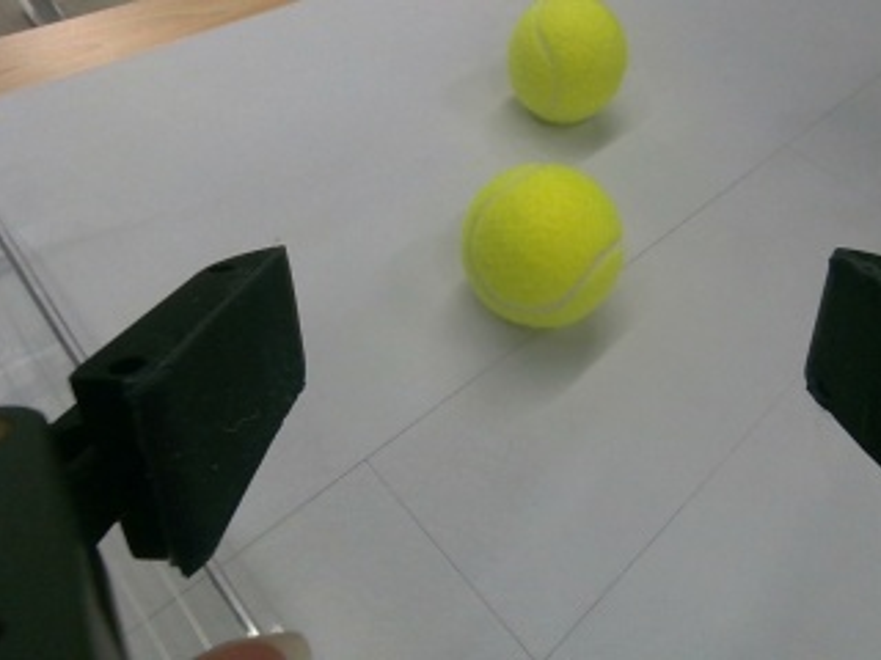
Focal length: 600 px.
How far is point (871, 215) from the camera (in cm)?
33.4
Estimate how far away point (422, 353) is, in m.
0.25
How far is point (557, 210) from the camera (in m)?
0.22
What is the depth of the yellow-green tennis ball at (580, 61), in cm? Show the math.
Physical span ≈ 6.1 cm
Opposite edges: (510, 61), (626, 61)
Span in the image = 626 − 510 = 116 px
Depth = focal length × physical span ÷ span in the image = 600 × 6.1 ÷ 116 = 31.6 cm
